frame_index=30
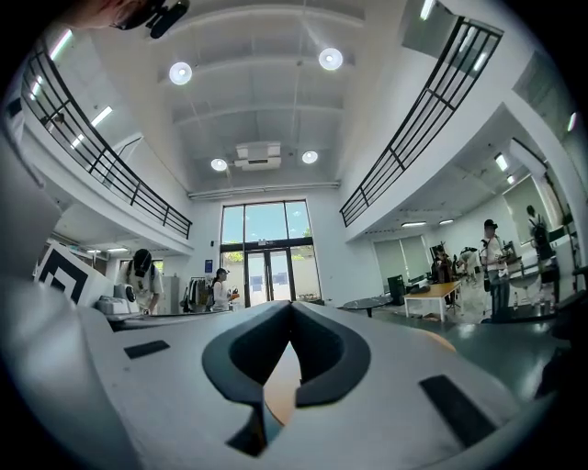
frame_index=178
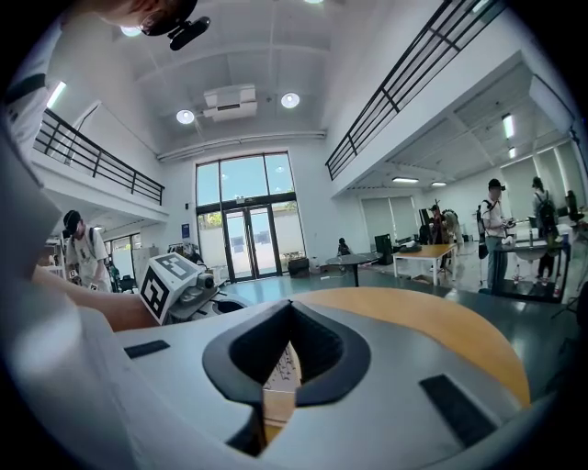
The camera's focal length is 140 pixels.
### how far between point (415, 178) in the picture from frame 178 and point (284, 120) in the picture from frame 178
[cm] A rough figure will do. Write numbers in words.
four hundred sixty-five centimetres

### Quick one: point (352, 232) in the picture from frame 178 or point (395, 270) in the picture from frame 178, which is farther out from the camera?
point (352, 232) in the picture from frame 178

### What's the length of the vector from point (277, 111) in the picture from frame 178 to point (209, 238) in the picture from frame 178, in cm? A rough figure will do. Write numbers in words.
four hundred seventy-six centimetres

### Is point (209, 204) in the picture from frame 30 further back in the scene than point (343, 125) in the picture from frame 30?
yep

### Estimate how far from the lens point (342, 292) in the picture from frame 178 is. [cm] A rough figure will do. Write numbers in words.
sixty-nine centimetres

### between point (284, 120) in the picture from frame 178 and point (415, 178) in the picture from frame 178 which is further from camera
point (284, 120) in the picture from frame 178

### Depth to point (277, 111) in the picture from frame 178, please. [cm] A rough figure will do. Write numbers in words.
three hundred seventy-one centimetres

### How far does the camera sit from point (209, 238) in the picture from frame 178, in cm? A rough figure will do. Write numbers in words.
four hundred six centimetres

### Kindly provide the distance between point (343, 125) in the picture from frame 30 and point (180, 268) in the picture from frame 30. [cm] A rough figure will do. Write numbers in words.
seven hundred twenty-six centimetres

